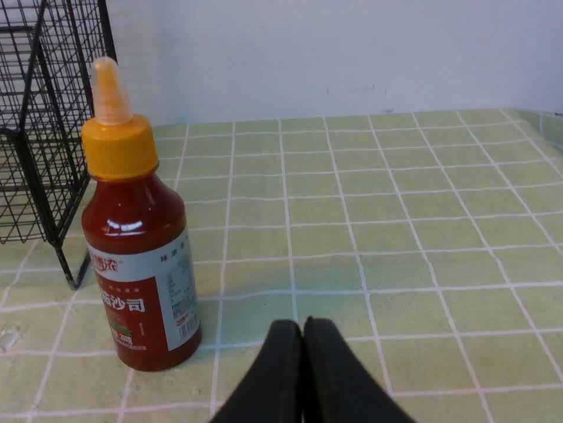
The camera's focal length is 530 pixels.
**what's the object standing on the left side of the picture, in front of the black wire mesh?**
It's a red sauce bottle with an orange cap and a pale pointed tip.

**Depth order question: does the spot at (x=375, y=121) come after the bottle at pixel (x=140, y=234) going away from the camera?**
yes

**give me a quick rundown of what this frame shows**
A red sauce bottle with an orange cap stands on a tiled surface near a black wire mesh, with a pale wall behind and dark gripper fingers at the bottom edge.

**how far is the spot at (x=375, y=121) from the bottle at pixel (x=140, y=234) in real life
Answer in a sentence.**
Measured point to point, the bottle at pixel (x=140, y=234) and the spot at (x=375, y=121) are 36.9 cm apart.

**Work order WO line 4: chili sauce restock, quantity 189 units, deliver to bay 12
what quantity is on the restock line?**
189 units

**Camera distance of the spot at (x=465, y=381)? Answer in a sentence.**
From the lens, the spot at (x=465, y=381) is about 29.6 cm away.

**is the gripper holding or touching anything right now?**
No, the gripper isn't holding or touching any object.

